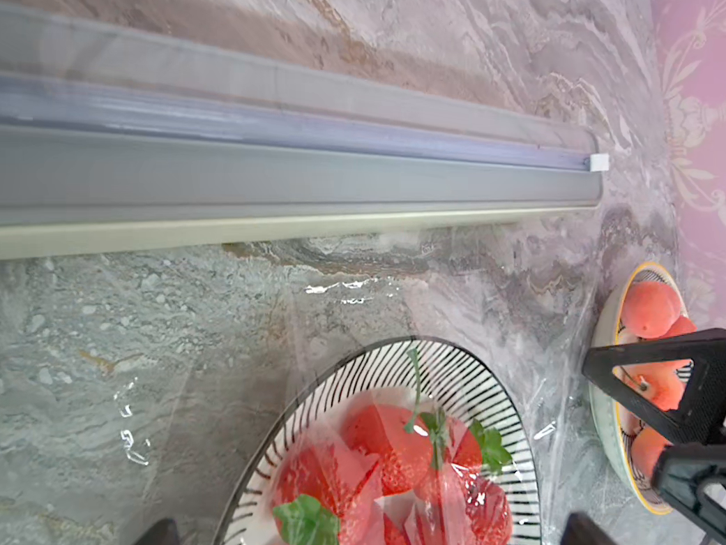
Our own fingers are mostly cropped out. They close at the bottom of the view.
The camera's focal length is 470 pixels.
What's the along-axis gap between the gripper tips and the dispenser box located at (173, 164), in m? Around 0.066m.
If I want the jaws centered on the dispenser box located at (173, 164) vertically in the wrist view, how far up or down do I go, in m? Up 0.054m.
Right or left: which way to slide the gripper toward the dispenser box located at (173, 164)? Left.
